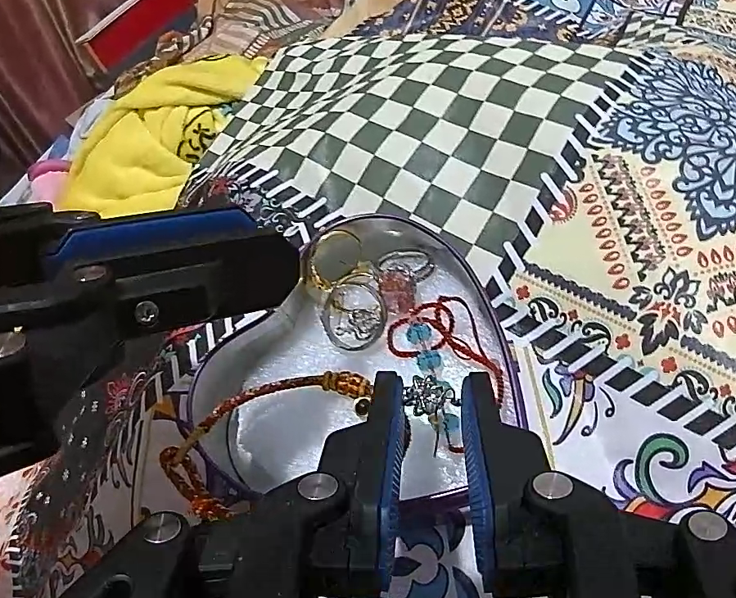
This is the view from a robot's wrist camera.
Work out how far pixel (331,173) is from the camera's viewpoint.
~21.9 cm.

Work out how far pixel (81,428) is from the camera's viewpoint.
~23.0 cm.

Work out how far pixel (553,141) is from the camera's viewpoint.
~18.0 cm.

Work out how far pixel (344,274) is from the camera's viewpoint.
~17.2 cm.

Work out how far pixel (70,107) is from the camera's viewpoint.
~141.0 cm.

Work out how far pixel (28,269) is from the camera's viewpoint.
~11.2 cm.

